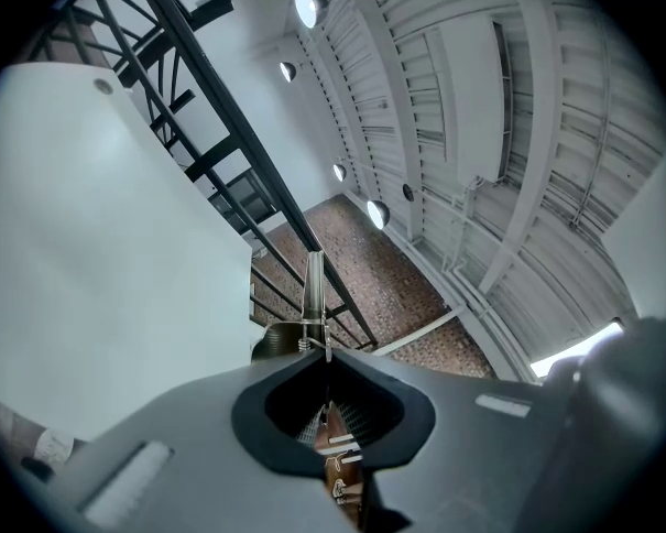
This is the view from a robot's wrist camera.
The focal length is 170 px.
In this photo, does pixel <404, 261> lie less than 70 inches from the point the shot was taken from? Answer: no
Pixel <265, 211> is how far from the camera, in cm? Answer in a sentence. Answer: The camera is separated from pixel <265, 211> by 610.4 centimetres.
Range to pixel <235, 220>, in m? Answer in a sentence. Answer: From the viewpoint of this photo, pixel <235, 220> is 5.864 metres away.
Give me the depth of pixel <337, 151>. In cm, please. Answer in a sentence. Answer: Pixel <337, 151> is at a depth of 498.8 centimetres.
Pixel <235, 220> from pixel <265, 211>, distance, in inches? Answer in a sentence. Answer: A string stretched from pixel <235, 220> to pixel <265, 211> would measure 50.3 inches.
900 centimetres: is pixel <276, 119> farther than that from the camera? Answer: no
